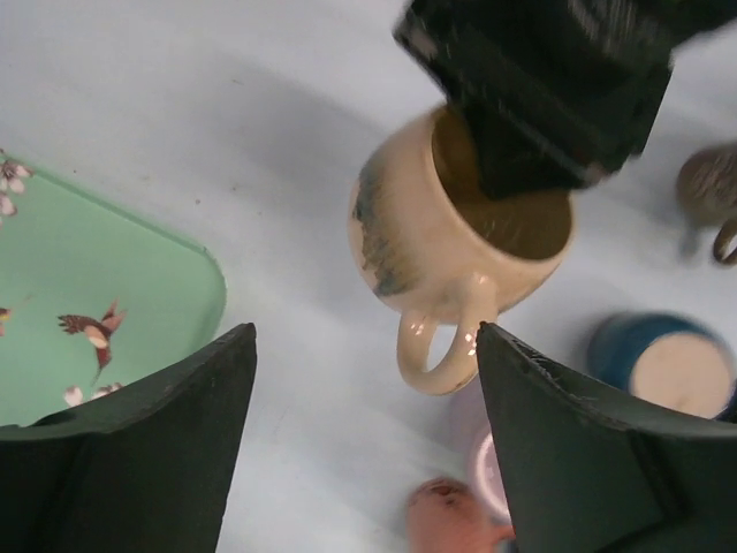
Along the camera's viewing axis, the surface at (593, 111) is 14 cm out.
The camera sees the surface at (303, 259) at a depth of 37 cm.
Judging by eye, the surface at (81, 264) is 39 cm from the camera.
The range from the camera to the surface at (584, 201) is 35 cm.
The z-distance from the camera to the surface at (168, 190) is 38 cm.
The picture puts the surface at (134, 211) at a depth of 38 cm.
